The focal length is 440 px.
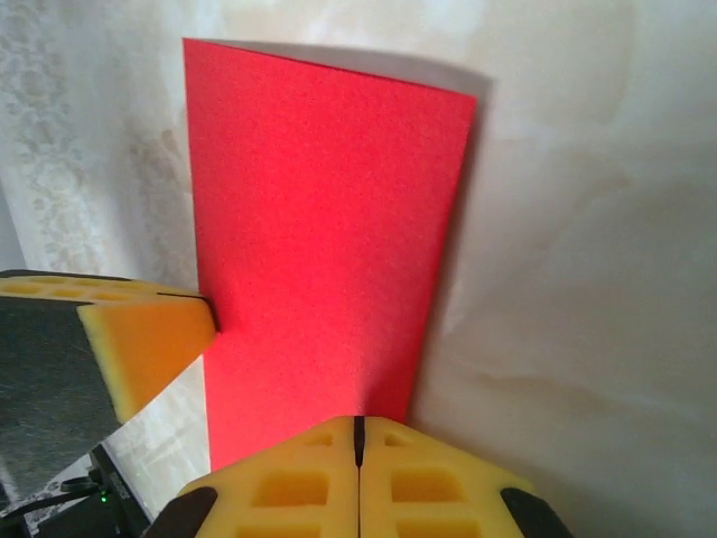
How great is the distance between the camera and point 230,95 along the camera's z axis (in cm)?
10.6

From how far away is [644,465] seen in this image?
59mm

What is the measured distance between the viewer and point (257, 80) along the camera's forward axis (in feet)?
0.316

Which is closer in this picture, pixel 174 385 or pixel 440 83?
pixel 440 83

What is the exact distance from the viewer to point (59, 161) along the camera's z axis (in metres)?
0.262

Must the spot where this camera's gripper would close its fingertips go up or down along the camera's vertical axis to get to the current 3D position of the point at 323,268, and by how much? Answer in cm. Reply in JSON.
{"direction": "up", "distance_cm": 3.6}

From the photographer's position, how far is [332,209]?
0.090 meters

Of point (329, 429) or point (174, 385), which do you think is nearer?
point (329, 429)

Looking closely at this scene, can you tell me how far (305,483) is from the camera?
2.80 inches

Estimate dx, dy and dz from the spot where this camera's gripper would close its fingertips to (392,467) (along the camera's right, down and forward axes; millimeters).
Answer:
(5, -5, -24)

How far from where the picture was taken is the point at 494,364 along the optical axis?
7.3 cm

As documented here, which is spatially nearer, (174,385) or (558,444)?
(558,444)

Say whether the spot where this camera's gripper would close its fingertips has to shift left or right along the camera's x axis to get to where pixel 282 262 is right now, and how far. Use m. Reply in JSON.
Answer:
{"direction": "left", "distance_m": 0.019}

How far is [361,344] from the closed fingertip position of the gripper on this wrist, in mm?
20

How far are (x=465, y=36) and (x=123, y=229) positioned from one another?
0.615 ft

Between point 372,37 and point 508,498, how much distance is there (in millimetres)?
74

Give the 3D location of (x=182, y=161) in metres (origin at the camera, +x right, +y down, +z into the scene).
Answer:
(-0.056, -0.035, 0.139)

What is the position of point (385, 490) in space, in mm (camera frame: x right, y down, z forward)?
(4, 31, 63)

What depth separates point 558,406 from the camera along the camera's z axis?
66 mm

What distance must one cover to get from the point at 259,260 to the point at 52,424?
0.070 meters

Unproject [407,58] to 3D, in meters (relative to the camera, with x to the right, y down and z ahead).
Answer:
(0.008, -0.034, 0.069)

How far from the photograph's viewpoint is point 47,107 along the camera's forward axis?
250 millimetres

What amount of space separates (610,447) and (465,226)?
0.125ft

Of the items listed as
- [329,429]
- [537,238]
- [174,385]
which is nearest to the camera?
[537,238]

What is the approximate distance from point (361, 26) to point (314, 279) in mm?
52

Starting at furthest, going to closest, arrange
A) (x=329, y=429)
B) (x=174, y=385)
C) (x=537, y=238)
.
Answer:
(x=174, y=385) > (x=329, y=429) > (x=537, y=238)

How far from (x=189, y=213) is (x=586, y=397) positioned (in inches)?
4.95
